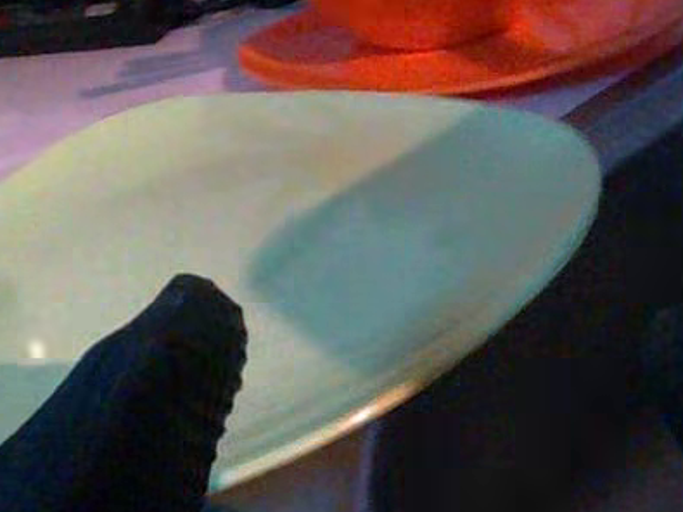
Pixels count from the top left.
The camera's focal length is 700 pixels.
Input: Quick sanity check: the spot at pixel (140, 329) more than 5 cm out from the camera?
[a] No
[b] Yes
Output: [b] Yes
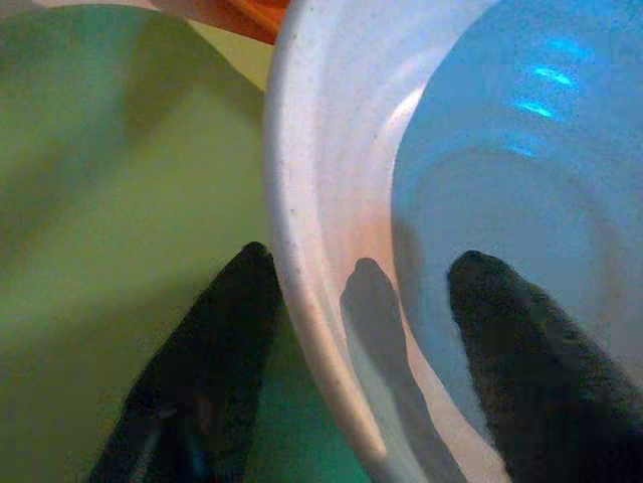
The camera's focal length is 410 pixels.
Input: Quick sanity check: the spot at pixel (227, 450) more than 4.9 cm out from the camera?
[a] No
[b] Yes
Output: [b] Yes
